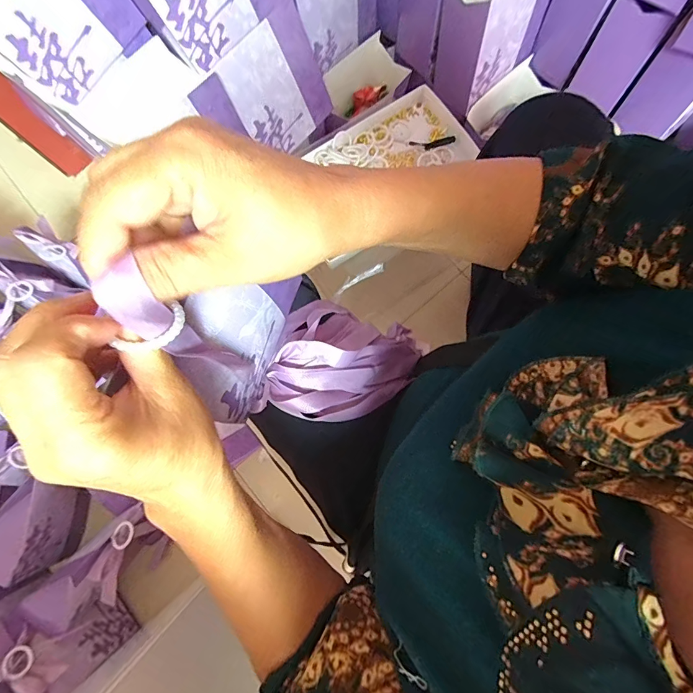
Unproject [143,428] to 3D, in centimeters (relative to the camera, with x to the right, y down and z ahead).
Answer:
(-8.6, 3.5, 16.5)

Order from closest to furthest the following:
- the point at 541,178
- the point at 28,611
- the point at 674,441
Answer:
the point at 674,441 < the point at 541,178 < the point at 28,611

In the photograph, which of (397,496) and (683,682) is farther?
(397,496)

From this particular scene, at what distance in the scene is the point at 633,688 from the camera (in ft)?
0.363

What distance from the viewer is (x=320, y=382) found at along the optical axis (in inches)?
14.28

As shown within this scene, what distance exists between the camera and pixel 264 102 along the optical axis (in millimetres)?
510

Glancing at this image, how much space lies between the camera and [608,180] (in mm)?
225

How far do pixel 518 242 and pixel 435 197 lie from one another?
2.81 inches

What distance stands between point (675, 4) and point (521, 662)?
536 mm

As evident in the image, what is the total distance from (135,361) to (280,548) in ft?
0.506

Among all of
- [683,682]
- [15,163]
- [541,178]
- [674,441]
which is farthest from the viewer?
[15,163]

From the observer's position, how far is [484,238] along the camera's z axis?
0.236m

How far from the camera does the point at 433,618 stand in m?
0.184

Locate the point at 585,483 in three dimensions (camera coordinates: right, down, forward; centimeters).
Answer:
(11.0, 6.3, 17.9)

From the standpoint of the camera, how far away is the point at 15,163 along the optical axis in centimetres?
69.4

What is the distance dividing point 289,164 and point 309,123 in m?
0.477

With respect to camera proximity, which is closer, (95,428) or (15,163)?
(95,428)

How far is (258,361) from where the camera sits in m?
0.312

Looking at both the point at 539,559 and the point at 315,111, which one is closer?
the point at 539,559

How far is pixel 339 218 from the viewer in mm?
173

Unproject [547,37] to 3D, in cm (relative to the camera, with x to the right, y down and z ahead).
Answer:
(25.1, -38.6, 48.9)

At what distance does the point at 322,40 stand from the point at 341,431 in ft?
1.672

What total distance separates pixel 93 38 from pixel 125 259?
42.3cm
